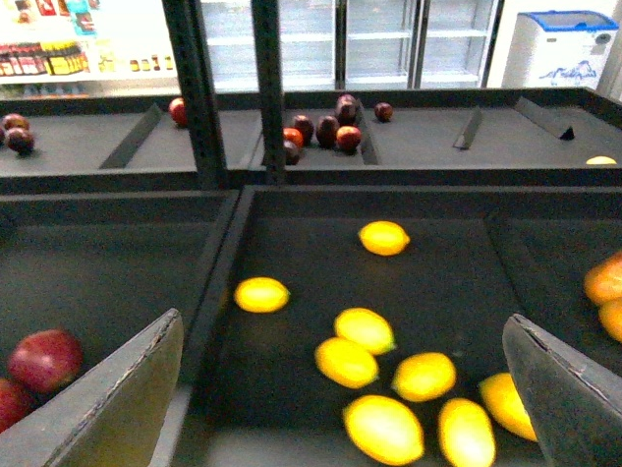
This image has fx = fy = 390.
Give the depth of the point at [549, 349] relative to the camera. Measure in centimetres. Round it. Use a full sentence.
The point at [549, 349] sits 8 centimetres from the camera.
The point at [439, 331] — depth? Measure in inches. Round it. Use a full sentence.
From where the picture was taken, the point at [439, 331] is about 24 inches away.
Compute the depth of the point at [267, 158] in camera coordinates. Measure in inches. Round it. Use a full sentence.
Looking through the camera, the point at [267, 158] is about 33 inches away.
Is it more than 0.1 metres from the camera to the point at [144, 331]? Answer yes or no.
No.
